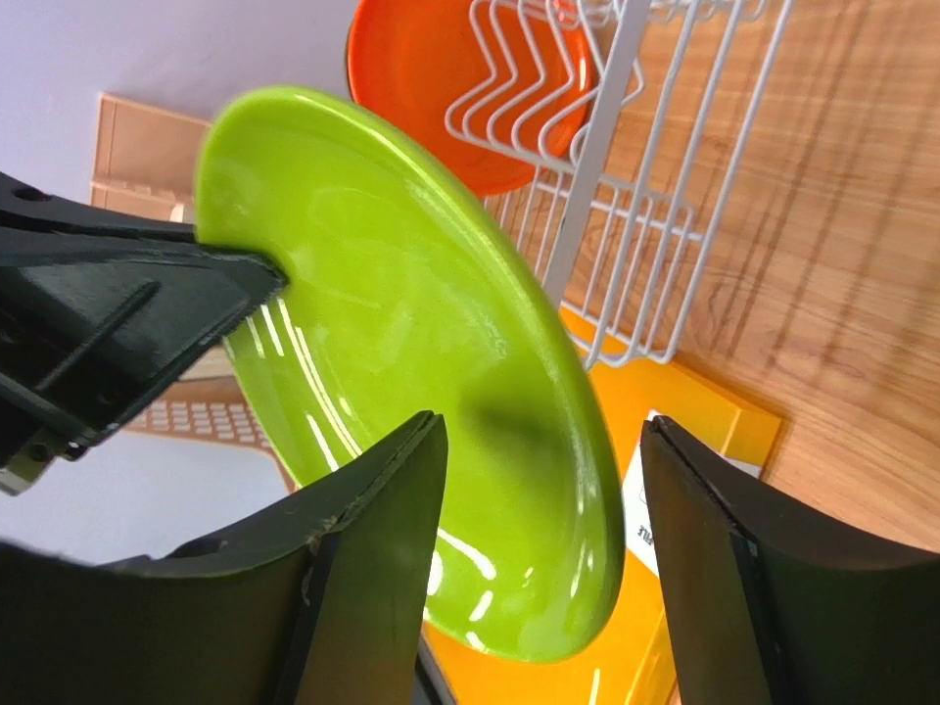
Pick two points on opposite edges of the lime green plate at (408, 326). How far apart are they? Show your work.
Actual span ~ 14.0 cm
Opposite edges: (240, 98), (581, 647)
Span in the image = sqrt((581 - 240)**2 + (647 - 98)**2) = 646 px
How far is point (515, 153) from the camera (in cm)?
40.3
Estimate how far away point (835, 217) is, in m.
0.268
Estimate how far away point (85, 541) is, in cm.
78.9
